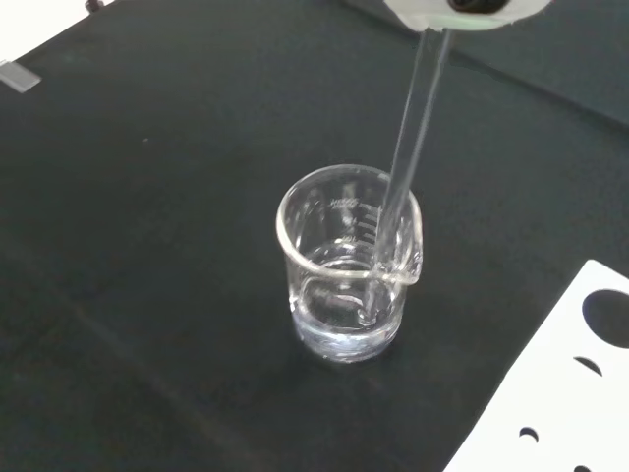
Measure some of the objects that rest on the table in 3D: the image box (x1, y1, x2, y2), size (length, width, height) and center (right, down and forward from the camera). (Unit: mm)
- clear glass beaker: [276, 165, 423, 362]; [65, 62, 96]; [17, 21, 318] mm

